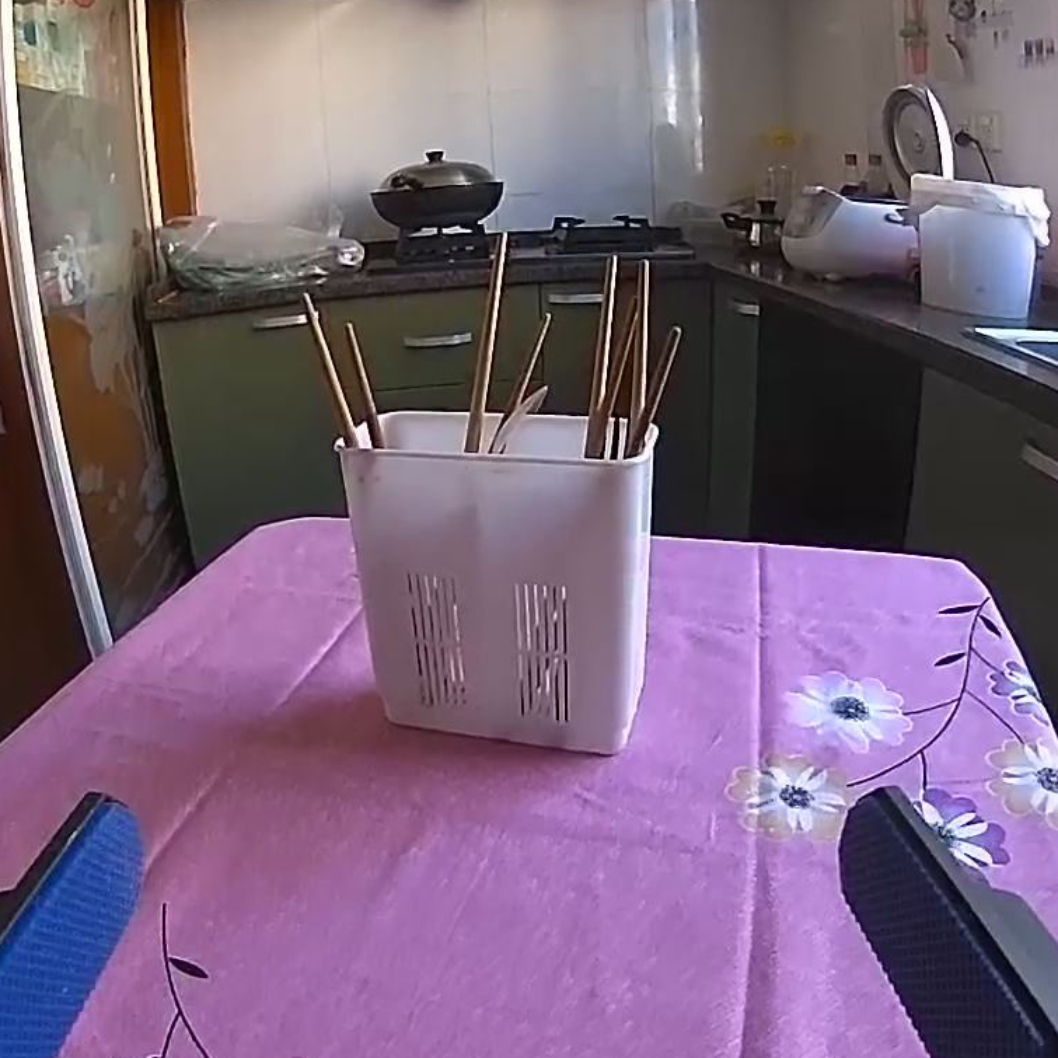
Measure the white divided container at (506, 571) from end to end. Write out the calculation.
True size ≈ 13.7 cm
Opposite edges: (359, 572), (646, 588)
Size in the image = √((646 - 359)² + (588 - 572)²) = 287 px
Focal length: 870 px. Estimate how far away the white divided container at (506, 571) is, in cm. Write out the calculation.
Distance = focal length · true size / size in the image = 870 · 13.7 / 287 = 41.5 cm
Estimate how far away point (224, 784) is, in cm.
42.1
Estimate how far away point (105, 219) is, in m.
1.583
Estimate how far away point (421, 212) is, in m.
1.901
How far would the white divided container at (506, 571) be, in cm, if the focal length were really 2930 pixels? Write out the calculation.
Distance = focal length · true size / size in the image = 2930 · 13.7 / 287 = 139.9 cm
